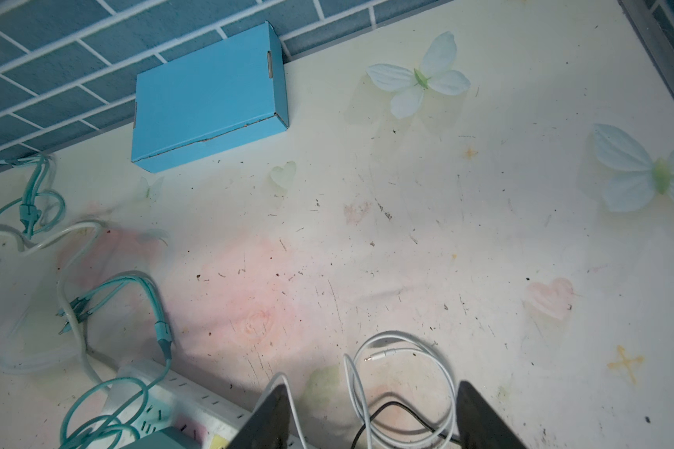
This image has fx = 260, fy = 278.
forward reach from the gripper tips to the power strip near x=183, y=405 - 9.2 cm
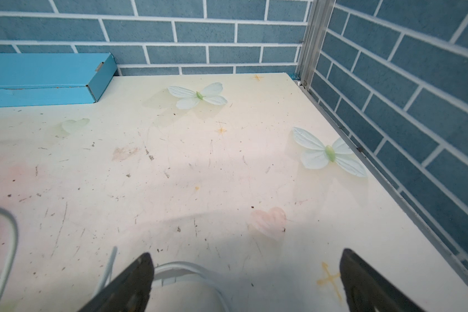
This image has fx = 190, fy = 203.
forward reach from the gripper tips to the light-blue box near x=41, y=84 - 23.0 cm
